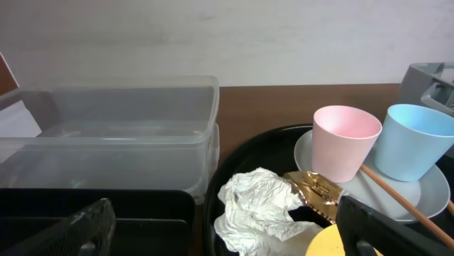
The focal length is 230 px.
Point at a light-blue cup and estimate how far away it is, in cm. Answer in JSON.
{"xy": [413, 139], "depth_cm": 26.8}
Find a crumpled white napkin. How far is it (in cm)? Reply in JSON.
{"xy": [257, 208], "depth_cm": 25.2}
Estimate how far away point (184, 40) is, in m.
0.554
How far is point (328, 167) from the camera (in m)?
0.303
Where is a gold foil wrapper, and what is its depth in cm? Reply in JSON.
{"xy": [317, 192], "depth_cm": 26.5}
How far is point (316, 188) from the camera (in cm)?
26.6
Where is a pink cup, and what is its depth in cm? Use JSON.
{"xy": [345, 141], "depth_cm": 26.3}
